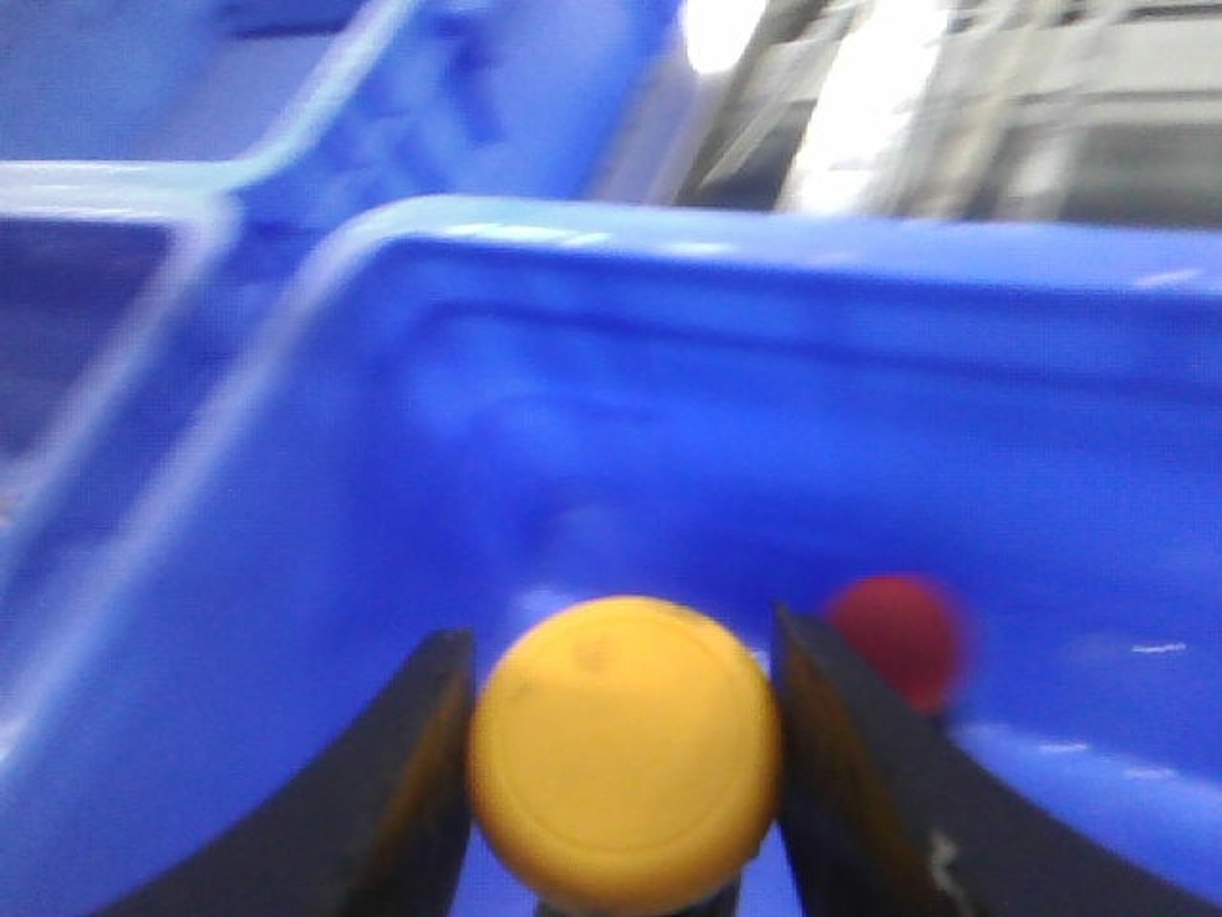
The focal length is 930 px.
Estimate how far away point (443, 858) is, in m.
0.094
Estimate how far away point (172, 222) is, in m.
0.284
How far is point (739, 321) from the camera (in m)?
0.213
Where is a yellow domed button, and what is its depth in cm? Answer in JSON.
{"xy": [625, 774], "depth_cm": 9.5}
